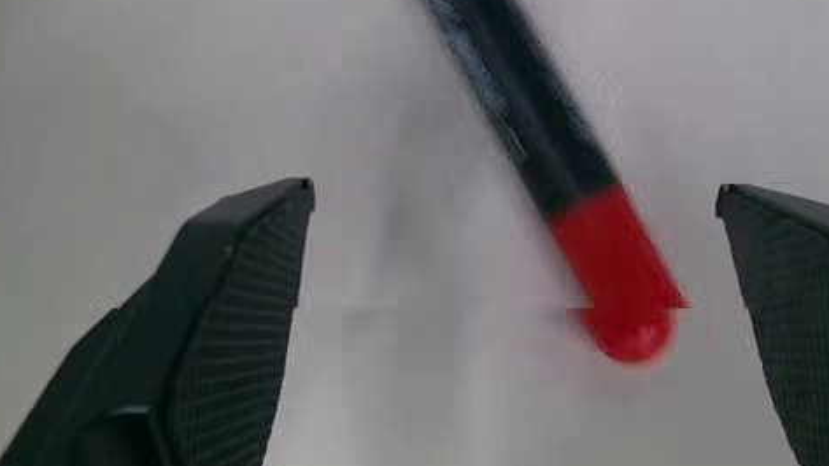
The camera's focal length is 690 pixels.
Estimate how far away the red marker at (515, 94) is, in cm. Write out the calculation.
Real span ≈ 1.9 cm
Edges: (483, 112), (558, 72)
Span in pixels = √((558 - 483)² + (112 - 72)²) = 85 px
Depth = focal length · real span / span in pixels = 690 · 1.9 / 85 = 15.4 cm
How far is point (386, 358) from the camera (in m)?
0.133
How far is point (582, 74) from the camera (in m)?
0.165
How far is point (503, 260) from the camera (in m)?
0.147
